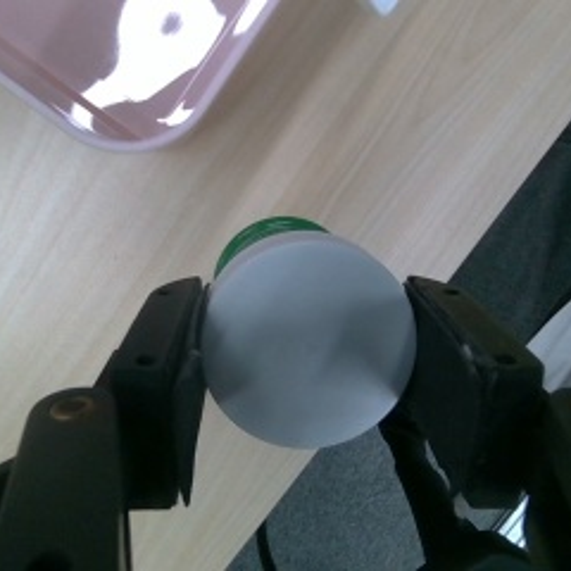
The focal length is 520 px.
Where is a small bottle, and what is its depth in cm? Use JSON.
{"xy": [308, 327], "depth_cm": 9.3}
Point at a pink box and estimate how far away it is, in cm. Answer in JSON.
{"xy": [120, 65], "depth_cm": 24.9}
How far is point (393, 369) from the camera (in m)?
0.10
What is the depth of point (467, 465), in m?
0.08
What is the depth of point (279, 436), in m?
0.10
